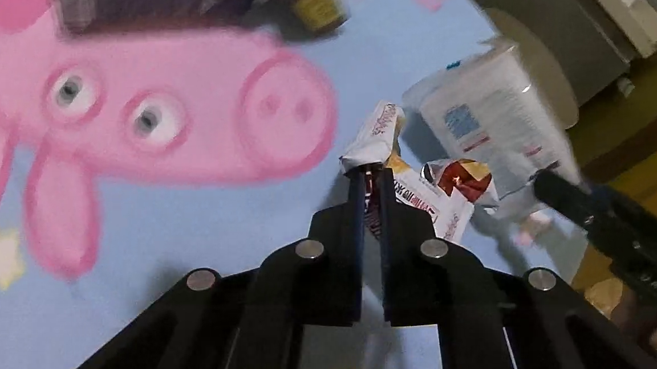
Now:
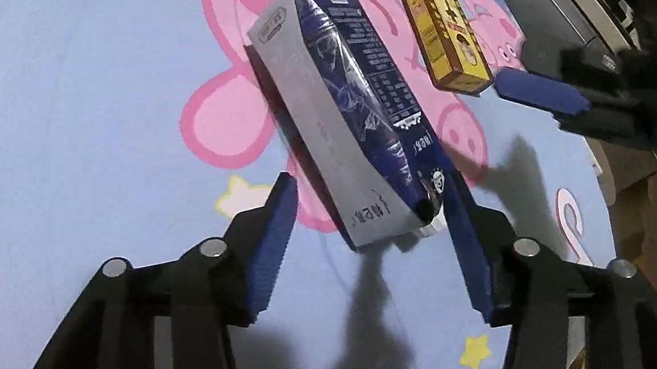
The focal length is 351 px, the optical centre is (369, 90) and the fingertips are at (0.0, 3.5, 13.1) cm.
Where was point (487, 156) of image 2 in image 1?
[336, 118]
